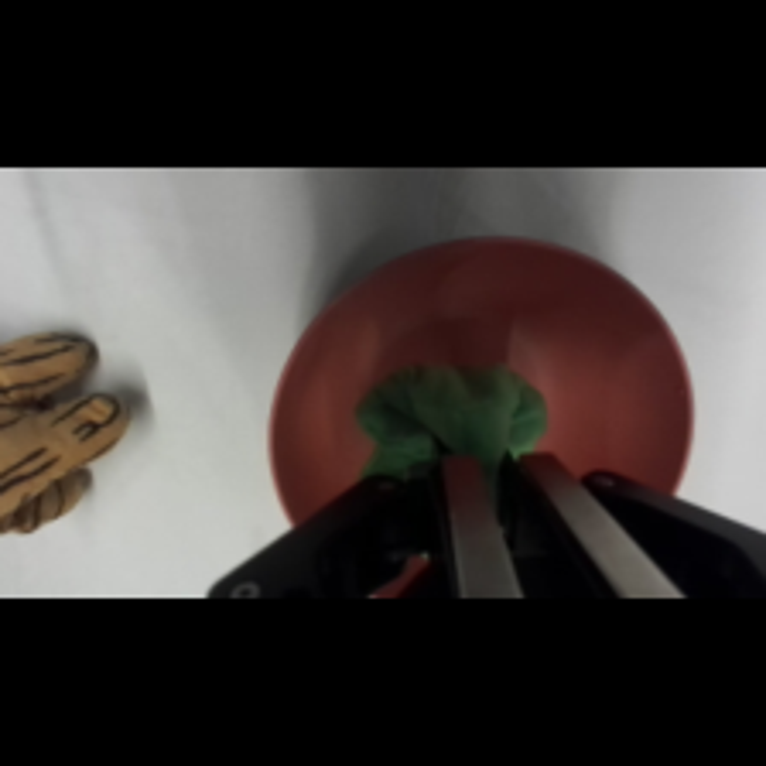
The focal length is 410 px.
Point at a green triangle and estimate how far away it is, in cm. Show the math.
Location: (449, 412)
Opposite edges: (361, 426), (545, 411)
Span in the image = √((545 - 361)² + (426 - 411)²) = 185 px
True span ≈ 6.7 cm
Distance from the camera = focal length × true span / span in the image = 410 × 6.7 / 185 = 14.8 cm
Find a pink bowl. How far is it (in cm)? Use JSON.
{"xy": [583, 326], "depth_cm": 19.1}
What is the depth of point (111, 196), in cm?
19.7
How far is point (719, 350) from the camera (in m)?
0.218
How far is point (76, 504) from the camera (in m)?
0.237
